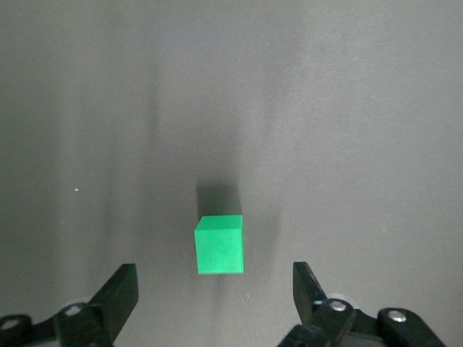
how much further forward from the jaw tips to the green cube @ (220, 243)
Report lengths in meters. Approx. 0.038 meters.
